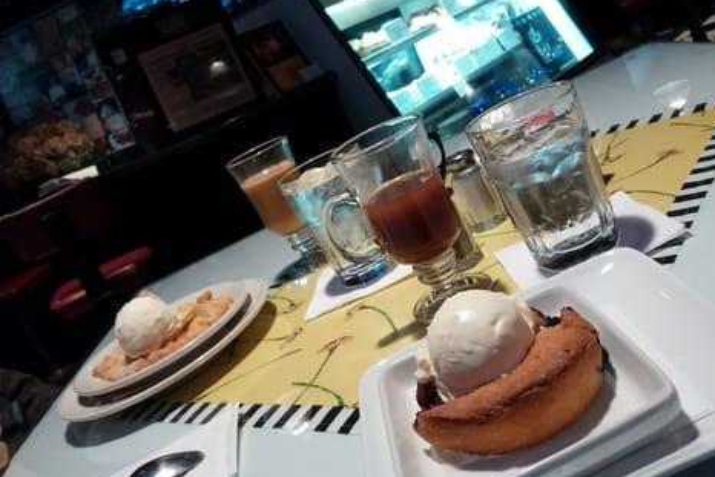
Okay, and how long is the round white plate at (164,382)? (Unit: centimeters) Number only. 20.7
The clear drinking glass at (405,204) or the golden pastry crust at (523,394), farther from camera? clear drinking glass
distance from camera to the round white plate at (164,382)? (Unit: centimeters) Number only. 85.9
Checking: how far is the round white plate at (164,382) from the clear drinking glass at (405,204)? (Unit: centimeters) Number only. 26.6
